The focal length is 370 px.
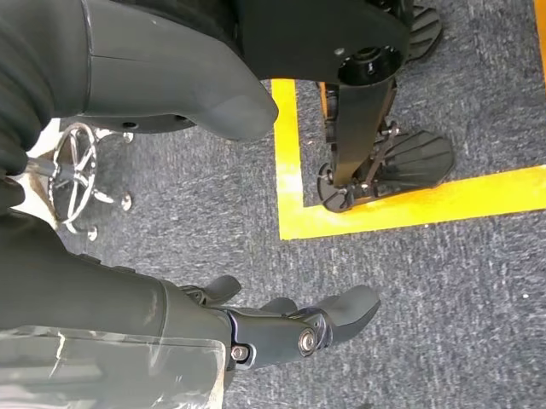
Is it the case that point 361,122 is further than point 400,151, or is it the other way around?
point 400,151

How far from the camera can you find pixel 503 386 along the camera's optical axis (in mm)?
468

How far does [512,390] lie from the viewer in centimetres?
46.2

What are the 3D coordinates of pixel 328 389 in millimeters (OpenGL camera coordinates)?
(94, -312, -610)

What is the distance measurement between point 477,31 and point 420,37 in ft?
0.261

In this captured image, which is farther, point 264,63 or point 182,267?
point 182,267

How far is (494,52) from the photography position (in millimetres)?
523

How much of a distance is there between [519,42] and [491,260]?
1.007 feet

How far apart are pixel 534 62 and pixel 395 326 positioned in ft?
1.385

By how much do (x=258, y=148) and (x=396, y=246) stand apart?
35.0 centimetres

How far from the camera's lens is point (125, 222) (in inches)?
40.58

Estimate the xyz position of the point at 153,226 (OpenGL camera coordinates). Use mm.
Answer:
(-307, -56, -952)

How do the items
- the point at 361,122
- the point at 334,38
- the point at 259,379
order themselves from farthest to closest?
1. the point at 259,379
2. the point at 361,122
3. the point at 334,38

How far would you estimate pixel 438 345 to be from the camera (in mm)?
520

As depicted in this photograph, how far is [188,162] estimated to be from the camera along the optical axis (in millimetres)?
903

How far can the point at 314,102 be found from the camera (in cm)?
70.3

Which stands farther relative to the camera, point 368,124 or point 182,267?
point 182,267

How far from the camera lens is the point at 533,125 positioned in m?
0.485

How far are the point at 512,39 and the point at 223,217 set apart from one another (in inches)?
23.42

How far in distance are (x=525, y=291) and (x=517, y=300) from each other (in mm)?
15

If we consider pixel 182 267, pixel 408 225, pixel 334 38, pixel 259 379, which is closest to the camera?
pixel 334 38

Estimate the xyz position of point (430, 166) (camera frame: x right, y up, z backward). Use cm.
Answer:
(23.4, 5.6, -54.4)

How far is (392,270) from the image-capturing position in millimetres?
575
